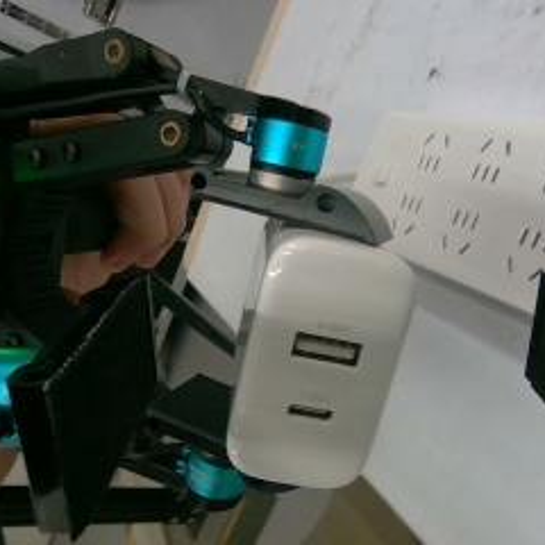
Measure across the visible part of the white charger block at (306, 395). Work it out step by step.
True span ~ 4.0 cm
Edge pixels: (285, 482), (345, 242)
Span in pixels = sqrt((345 - 285)**2 + (482 - 242)**2) = 247 px
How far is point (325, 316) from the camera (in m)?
0.071
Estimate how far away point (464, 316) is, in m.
0.270
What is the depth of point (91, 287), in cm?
16.9
